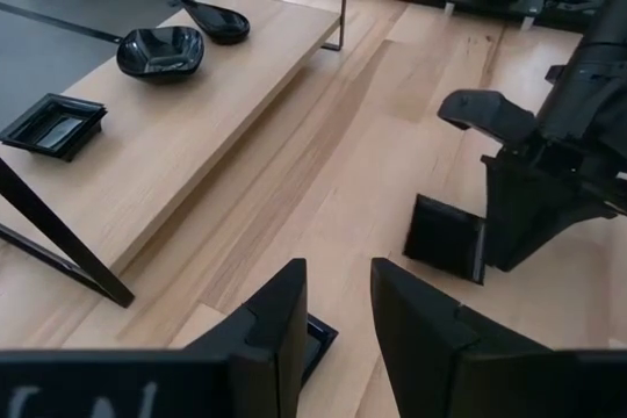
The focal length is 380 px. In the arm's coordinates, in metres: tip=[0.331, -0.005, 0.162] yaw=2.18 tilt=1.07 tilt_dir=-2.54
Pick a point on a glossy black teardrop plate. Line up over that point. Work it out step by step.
Glossy black teardrop plate: at (223, 23)
Where the gripper would land: below the image
Error right in the image ≈ -0.104 m
Error up in the image ≈ 0.374 m
Image right, in the arm's axes = (cos(yaw), sin(yaw)) = (cos(2.18), sin(2.18)) = (-0.572, 0.820)
Image up, in the arm's axes = (-sin(yaw), cos(yaw)) = (-0.820, -0.572)
Move = error right × image right + error up × image up = -0.104 × (-0.572, 0.820) + 0.374 × (-0.820, -0.572) = (-0.247, -0.299) m
Target = tip + move = (0.331, -0.005) + (-0.247, -0.299) = (0.084, -0.304) m
Length of the move = √((-0.247)² + (-0.299)²) = 0.388 m
Lined up already (within 0.02 m)? 0.388 ≥ 0.02, so no
